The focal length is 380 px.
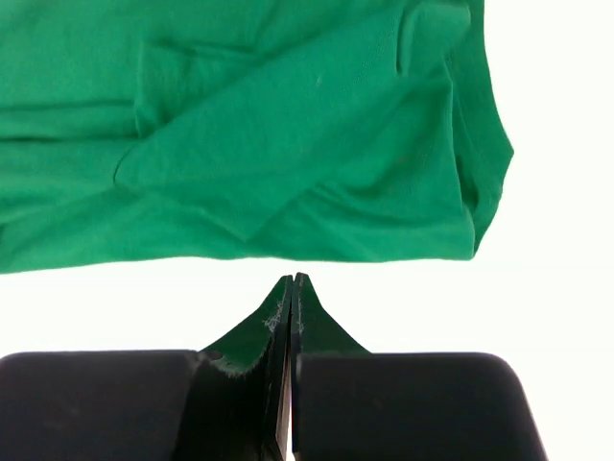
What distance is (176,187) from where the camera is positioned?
0.655 feet

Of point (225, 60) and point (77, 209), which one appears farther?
point (77, 209)

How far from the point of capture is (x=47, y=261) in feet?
0.843

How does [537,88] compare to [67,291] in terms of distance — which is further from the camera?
[67,291]

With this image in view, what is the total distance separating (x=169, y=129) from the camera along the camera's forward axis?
7.24 inches

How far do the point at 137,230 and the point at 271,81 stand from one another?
0.455 feet

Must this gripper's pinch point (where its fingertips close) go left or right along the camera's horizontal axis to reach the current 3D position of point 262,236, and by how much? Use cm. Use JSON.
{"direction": "left", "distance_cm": 2.4}

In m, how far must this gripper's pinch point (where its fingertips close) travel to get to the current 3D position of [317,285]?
0.126

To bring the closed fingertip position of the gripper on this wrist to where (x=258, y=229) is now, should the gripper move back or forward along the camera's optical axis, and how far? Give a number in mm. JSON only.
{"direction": "forward", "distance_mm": 74}

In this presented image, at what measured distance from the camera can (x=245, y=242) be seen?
23.9 centimetres

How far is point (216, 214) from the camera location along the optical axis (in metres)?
0.215

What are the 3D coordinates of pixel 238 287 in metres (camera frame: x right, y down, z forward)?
(-0.052, 0.040, 0.280)

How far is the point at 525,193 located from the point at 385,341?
14.6 centimetres

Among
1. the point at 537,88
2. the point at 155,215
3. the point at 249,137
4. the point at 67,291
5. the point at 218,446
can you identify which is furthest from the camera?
the point at 67,291

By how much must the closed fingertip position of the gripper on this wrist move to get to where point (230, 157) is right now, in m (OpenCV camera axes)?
(-0.032, -0.055, 0.033)

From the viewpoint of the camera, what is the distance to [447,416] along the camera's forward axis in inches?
1.20

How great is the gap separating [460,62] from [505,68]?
2.7 centimetres

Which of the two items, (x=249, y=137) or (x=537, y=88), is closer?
(x=249, y=137)

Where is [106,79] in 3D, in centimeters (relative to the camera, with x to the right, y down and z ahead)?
(-11.2, -8.5, 20.6)

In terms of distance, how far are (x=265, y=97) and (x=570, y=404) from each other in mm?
344

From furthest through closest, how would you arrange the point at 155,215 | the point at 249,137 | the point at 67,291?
the point at 67,291
the point at 155,215
the point at 249,137

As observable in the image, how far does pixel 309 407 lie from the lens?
0.031 metres

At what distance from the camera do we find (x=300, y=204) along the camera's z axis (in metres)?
0.223

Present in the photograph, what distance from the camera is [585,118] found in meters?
0.205

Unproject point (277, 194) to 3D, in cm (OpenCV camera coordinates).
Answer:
(-1.7, -2.1, 21.1)

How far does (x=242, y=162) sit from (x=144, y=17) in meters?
0.093

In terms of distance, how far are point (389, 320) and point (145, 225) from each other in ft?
0.604
